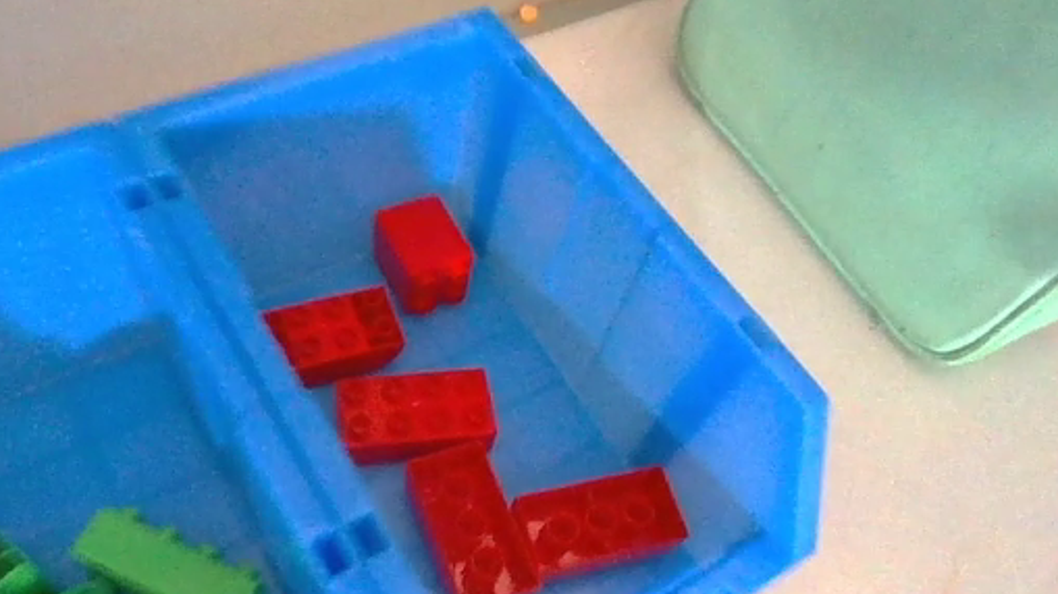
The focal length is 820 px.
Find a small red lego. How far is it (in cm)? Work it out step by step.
Position in the image: (620, 518)
Opposite edges: (529, 539), (677, 504)
Size in the image = √((677 − 529)² + (539 − 504)²) = 152 px
True size ≈ 6.1 cm
Depth = focal length × true size ÷ size in the image = 820 × 6.1 ÷ 152 = 32.9 cm
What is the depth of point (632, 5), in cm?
51.6
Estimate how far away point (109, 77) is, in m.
0.411
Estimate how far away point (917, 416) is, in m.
0.393
